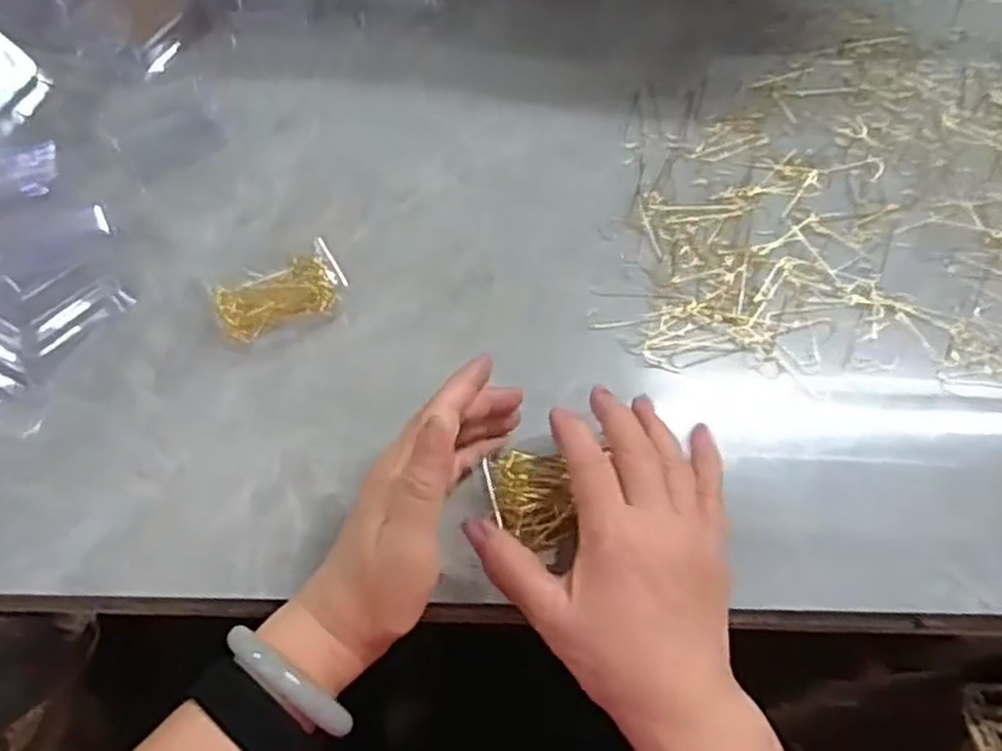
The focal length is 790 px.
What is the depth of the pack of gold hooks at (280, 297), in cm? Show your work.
Opposite edges: (220, 327), (340, 267)
Actual size ≈ 8.1 cm
Size in pixels = √((340 − 220)² + (327 − 267)²) = 134 px
Distance from the camera = focal length × actual size / size in pixels = 790 × 8.1 / 134 = 47.8 cm
